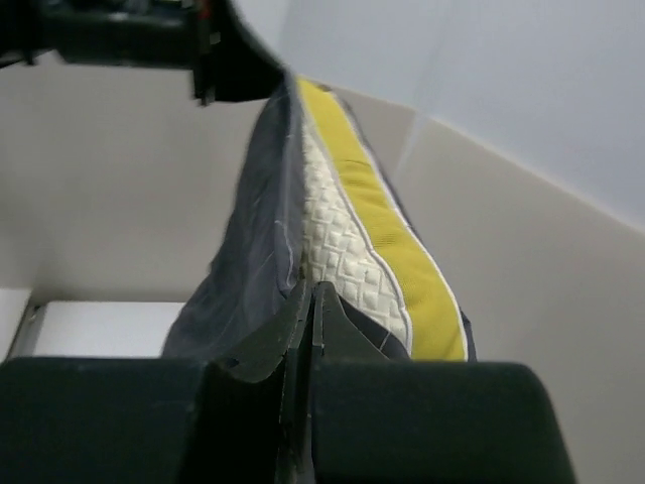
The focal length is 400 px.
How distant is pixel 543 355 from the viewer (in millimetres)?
595

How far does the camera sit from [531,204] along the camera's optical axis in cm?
63.7

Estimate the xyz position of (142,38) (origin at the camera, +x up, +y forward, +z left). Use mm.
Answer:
(163, 319, 154)

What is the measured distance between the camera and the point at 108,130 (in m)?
0.692

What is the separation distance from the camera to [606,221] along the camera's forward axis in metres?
0.536

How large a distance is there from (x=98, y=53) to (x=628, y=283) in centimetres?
63.9

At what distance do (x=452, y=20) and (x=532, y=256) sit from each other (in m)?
0.526

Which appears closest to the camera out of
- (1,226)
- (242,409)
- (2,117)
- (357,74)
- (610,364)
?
(242,409)

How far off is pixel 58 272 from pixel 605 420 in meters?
0.980

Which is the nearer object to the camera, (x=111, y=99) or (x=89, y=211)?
(x=111, y=99)

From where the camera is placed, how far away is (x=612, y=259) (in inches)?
20.66

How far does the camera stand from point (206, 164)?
2.572 ft

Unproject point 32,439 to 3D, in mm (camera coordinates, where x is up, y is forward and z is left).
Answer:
(-15, 30, 23)

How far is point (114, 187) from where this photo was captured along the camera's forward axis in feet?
2.462

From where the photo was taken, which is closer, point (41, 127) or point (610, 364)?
point (610, 364)

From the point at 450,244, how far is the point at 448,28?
17.90 inches

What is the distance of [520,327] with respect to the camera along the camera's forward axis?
634 millimetres

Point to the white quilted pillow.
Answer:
[349,253]
